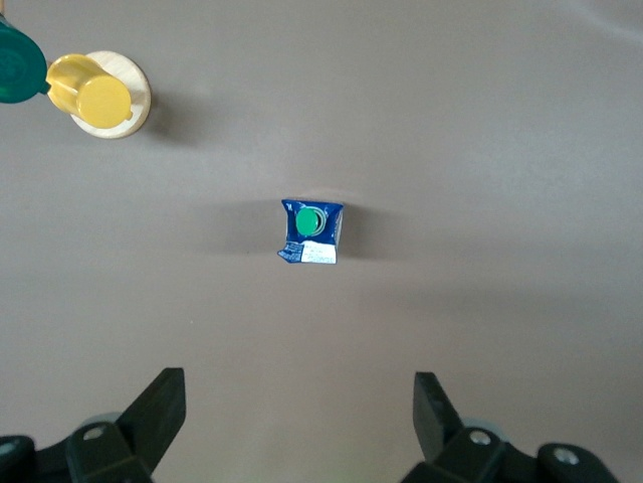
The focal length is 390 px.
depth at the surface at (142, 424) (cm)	11.6
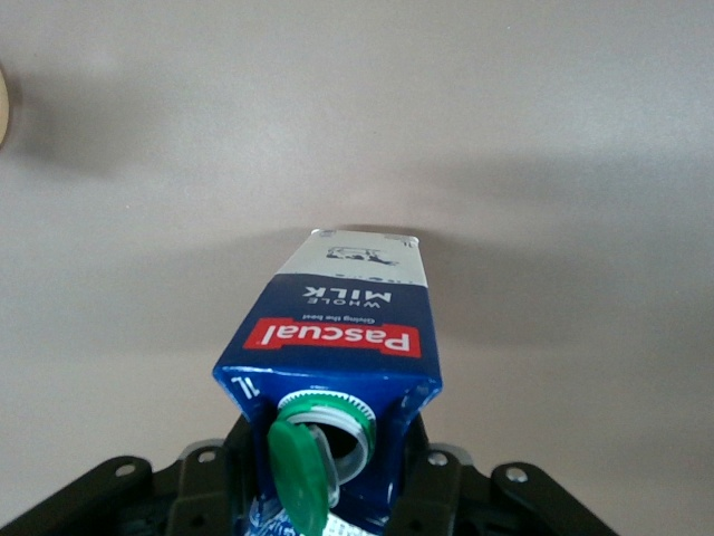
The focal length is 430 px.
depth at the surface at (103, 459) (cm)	42.3
